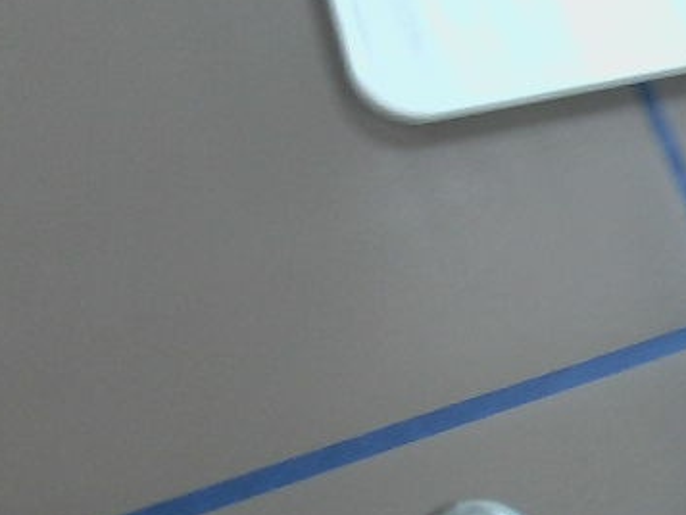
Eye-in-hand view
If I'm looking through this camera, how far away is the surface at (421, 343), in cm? roughly 34.9 cm
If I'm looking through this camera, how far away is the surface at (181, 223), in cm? roughly 35.5 cm
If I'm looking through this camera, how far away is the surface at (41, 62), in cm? roughly 37.1 cm
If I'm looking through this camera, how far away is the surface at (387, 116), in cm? roughly 37.8 cm
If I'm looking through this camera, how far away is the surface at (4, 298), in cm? roughly 34.0 cm
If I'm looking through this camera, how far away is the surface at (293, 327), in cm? roughly 34.7 cm
